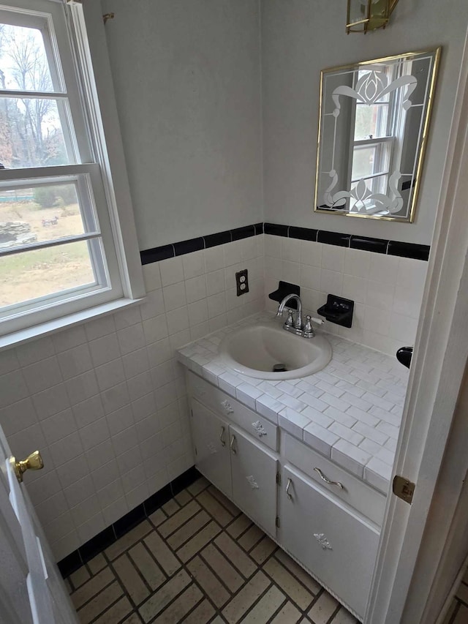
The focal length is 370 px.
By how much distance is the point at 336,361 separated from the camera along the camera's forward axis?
1625mm

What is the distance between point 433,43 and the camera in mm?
1194

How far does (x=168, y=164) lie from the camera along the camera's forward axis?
1526mm

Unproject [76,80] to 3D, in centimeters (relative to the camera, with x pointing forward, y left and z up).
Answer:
(127, 54, 79)

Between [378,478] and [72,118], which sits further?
[72,118]

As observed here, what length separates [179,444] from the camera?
1.95 m

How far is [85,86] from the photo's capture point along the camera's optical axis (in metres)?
1.27

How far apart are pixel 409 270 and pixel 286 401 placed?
706 millimetres

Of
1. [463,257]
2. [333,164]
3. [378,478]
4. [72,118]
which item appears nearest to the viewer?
[463,257]

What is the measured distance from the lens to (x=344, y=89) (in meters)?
1.43

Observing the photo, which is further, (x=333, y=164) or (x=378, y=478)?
(x=333, y=164)

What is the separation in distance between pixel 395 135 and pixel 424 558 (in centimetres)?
131

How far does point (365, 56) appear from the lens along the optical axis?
4.44 ft

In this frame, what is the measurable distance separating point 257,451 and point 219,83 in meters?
1.56

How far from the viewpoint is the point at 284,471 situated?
1.45 m

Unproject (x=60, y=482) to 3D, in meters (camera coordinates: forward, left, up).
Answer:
(1.52, 0.71, -0.70)

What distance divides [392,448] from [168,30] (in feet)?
5.47

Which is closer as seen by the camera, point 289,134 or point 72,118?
point 72,118

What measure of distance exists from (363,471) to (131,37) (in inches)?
64.7

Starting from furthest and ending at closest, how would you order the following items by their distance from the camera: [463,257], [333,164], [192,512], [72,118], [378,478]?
[192,512] → [333,164] → [72,118] → [378,478] → [463,257]

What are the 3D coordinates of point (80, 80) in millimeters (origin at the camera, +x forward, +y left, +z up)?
(1269, 525, 789)

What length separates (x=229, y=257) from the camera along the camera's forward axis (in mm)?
1854

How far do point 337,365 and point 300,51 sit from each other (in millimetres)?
1313
